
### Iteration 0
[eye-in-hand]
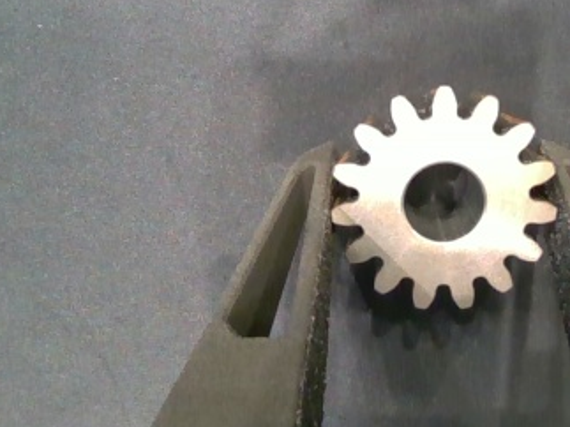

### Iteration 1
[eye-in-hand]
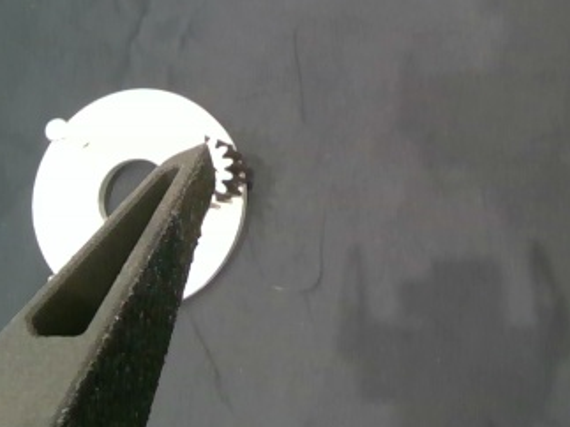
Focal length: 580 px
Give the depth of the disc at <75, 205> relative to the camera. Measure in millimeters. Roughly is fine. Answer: approximately 391 millimeters
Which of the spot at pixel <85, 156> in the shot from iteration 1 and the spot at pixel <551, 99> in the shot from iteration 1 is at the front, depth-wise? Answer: the spot at pixel <551, 99> in the shot from iteration 1
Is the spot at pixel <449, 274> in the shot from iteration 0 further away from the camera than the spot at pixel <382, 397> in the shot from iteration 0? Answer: no
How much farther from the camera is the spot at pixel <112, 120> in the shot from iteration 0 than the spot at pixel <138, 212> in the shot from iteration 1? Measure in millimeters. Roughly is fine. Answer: 30 millimeters
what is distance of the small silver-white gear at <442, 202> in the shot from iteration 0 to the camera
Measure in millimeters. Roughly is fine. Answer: approximately 122 millimeters
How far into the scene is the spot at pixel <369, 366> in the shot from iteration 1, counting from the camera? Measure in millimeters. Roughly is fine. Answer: approximately 336 millimeters
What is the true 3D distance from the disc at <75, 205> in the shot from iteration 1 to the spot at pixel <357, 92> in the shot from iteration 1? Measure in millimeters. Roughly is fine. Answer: approximately 193 millimeters
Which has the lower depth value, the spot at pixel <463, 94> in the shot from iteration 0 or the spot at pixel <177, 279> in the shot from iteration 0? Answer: the spot at pixel <463, 94> in the shot from iteration 0
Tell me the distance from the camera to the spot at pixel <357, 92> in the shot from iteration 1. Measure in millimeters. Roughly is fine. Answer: approximately 349 millimeters
